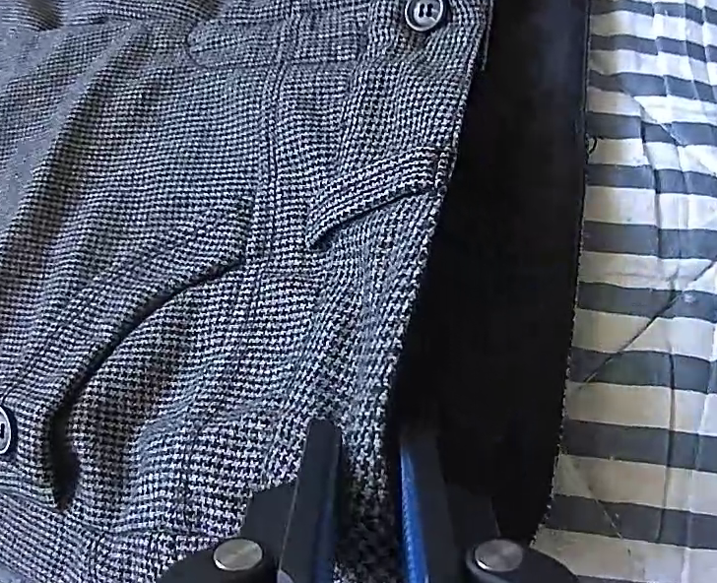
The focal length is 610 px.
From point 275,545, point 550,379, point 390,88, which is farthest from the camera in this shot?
point 390,88

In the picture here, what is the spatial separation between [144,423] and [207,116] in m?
0.120

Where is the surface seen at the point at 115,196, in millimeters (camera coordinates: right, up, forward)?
(-95, 37, 227)

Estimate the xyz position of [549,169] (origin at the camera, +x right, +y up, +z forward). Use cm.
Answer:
(5.9, 3.8, 18.5)

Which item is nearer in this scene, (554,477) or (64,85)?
(554,477)

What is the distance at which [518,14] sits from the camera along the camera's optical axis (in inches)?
8.42

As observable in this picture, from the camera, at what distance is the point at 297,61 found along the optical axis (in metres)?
0.227

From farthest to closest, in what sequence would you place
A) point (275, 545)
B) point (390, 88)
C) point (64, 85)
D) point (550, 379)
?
point (64, 85), point (390, 88), point (550, 379), point (275, 545)

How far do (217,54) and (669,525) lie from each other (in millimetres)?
242

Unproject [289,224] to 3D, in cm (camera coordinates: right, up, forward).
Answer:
(-2.1, 2.0, 18.8)

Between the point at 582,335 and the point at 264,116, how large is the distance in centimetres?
13.4

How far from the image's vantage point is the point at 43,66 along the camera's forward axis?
10.93 inches

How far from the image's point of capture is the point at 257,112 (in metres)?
0.222

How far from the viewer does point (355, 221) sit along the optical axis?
17.1cm

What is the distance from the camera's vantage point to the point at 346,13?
0.747ft

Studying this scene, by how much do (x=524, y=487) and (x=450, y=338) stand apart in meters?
0.044

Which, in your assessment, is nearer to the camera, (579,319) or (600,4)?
(579,319)

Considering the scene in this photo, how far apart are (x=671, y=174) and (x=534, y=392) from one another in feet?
0.295

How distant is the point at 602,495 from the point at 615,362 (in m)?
0.038

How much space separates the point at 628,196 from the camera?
0.607 ft

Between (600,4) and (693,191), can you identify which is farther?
(600,4)

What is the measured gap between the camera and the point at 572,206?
0.179m

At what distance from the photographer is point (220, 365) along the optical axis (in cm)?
17.3
